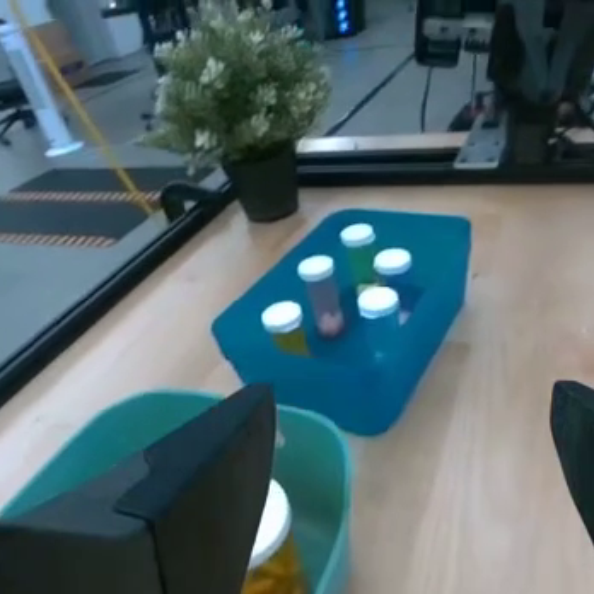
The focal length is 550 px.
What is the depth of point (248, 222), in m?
0.65
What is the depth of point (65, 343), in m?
0.48
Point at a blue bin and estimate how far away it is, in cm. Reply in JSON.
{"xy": [337, 383], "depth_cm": 31.9}
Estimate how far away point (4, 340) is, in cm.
215.5
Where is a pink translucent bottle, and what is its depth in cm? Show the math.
Pixel: (318, 265)
Edges: (312, 256), (338, 334)
Apparent size = sqrt((338 - 312)**2 + (334 - 256)**2) = 82 px
Actual size ~ 6.4 cm
Depth = focal length * actual size / apparent size = 550 * 6.4 / 82 = 42.9 cm
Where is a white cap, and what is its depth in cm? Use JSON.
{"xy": [379, 299], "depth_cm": 36.0}
